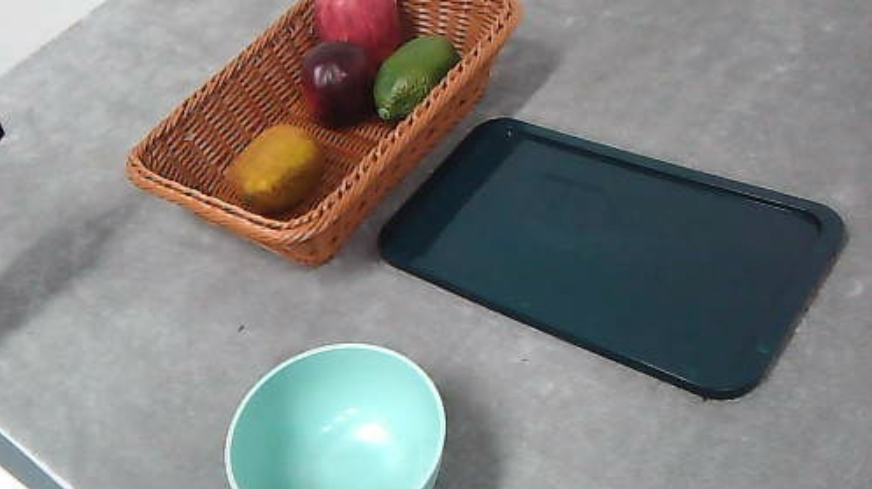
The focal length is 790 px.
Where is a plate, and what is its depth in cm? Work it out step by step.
Position in the image: (614, 251)
Edges: (435, 169), (803, 317)
Span in pixels = sqrt((803 - 435)^2 + (317 - 169)^2) = 397 px
Real span: about 27.0 cm
Depth = focal length * real span / span in pixels = 790 * 27.0 / 397 = 53.7 cm
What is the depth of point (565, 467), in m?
0.438
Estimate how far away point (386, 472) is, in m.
0.445
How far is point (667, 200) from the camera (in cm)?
53.4
